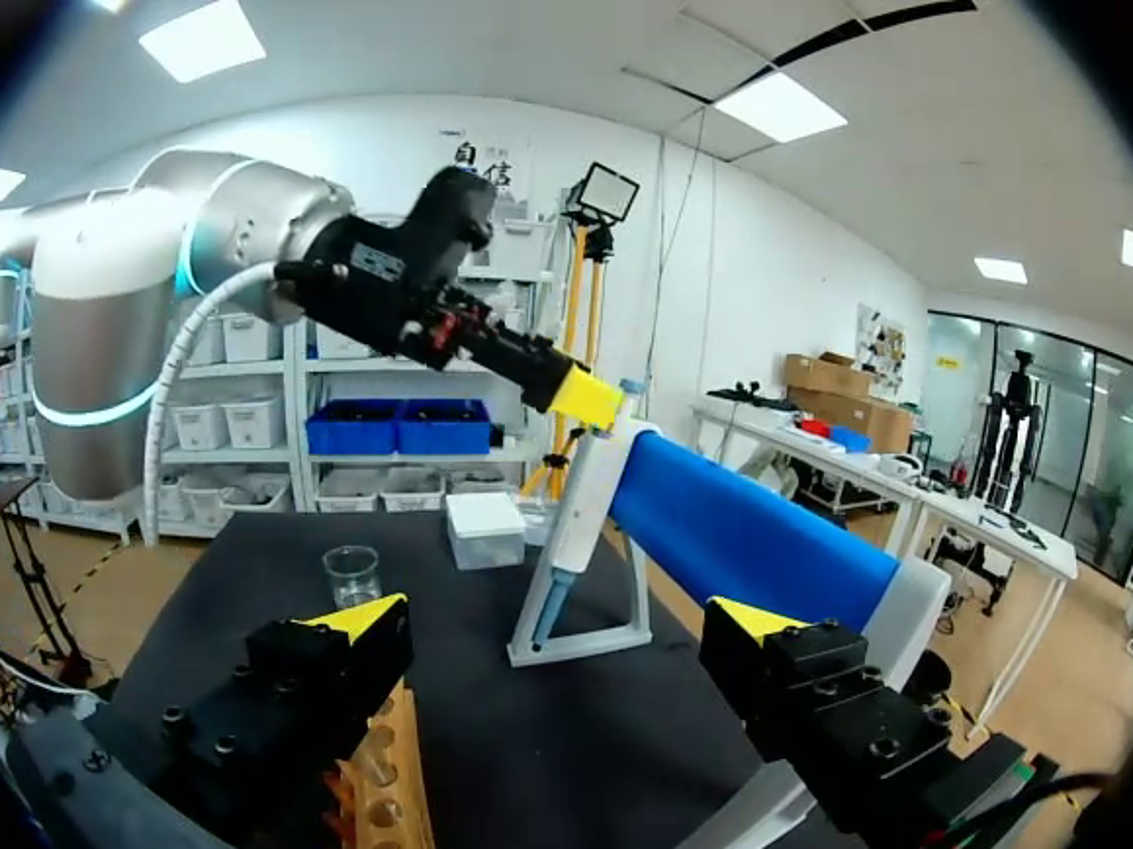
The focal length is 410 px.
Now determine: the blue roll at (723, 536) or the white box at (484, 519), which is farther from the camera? The white box.
